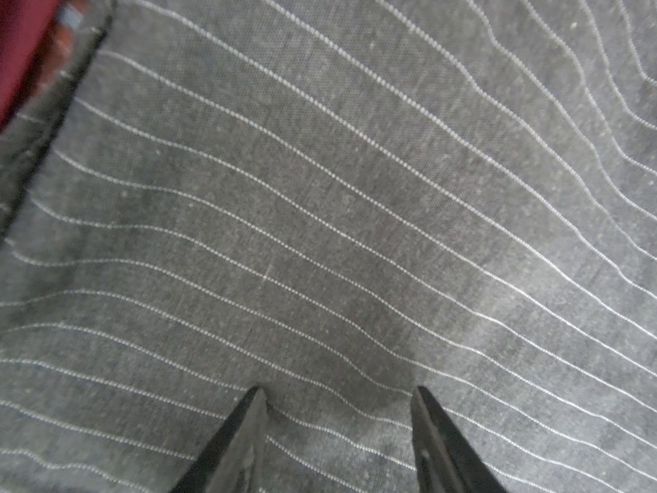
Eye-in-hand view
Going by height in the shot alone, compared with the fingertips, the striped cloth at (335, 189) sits higher.
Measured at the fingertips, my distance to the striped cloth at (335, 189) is 64 mm.
